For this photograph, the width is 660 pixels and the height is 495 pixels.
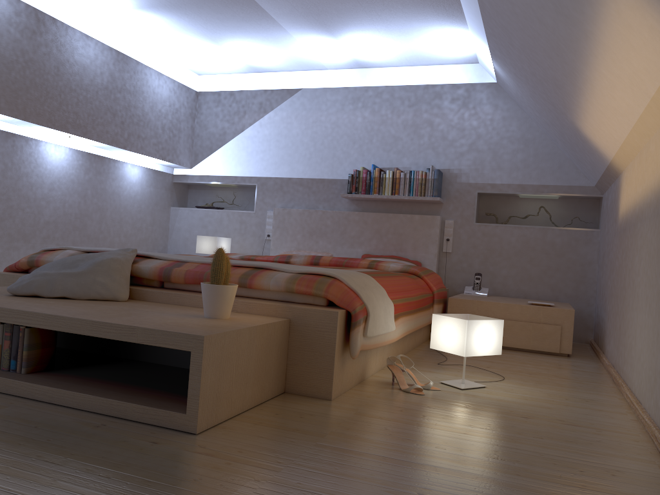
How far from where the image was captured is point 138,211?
5.71 meters

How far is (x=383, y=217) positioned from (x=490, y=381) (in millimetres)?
2558

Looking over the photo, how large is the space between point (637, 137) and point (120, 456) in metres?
2.69

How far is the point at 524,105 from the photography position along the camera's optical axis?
476 centimetres

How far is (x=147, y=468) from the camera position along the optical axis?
58.1 inches

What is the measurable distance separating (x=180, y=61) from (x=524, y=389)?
459cm

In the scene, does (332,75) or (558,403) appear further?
(332,75)

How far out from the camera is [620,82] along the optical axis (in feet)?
8.10

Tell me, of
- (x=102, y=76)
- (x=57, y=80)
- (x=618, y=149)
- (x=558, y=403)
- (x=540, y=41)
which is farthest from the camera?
(x=102, y=76)

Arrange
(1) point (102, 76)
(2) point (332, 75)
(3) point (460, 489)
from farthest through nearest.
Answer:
1. (2) point (332, 75)
2. (1) point (102, 76)
3. (3) point (460, 489)

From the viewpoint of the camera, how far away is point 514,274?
4.95 meters

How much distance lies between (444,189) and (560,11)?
2766 mm

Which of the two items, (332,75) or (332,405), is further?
(332,75)

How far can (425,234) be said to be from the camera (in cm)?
512

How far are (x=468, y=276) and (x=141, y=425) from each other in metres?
3.76

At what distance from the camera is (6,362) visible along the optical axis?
7.00 ft

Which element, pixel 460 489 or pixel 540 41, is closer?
pixel 460 489

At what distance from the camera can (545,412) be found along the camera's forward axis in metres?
2.35

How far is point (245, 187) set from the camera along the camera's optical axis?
245 inches

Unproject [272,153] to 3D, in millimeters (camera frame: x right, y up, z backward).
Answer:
(-578, 950, -5792)

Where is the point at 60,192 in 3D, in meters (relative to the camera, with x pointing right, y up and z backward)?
(-2.25, 0.46, -4.77)

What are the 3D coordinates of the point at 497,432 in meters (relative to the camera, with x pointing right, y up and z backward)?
(0.59, -0.66, -2.02)

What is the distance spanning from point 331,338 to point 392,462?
0.72m
